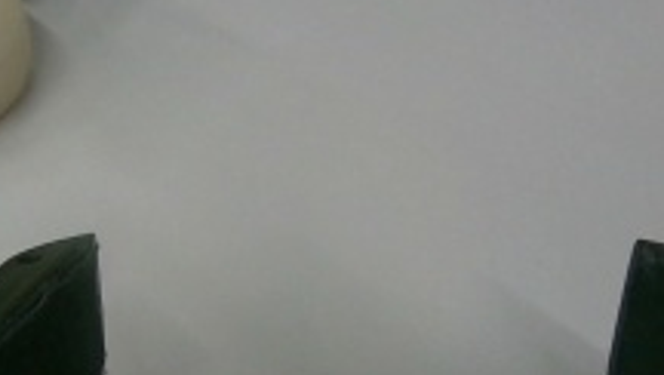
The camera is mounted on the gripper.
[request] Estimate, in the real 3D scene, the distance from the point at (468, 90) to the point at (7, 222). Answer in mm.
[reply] 129
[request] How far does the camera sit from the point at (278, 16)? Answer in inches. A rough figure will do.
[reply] 9
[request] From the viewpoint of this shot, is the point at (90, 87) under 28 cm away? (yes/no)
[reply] Yes.
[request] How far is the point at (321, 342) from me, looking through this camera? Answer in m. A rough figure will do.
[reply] 0.13
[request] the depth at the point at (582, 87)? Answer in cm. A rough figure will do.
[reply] 20
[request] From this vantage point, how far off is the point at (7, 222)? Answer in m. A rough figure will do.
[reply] 0.15
